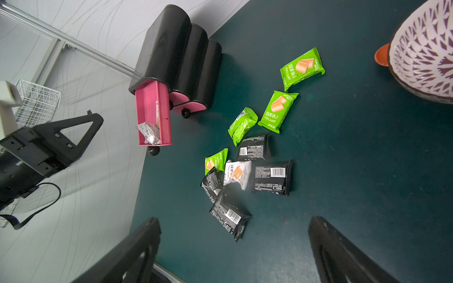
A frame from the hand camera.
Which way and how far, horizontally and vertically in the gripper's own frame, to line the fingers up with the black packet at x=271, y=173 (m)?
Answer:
Right 0.070 m and down 0.090 m
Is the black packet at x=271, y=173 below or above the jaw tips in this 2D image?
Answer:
Above
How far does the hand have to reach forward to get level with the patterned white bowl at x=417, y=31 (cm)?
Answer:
Approximately 14.3 cm
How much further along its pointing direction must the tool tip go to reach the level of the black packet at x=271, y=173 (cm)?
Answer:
Approximately 16.4 cm
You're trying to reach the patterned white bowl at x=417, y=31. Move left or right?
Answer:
Right
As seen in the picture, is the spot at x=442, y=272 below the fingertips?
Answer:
Yes
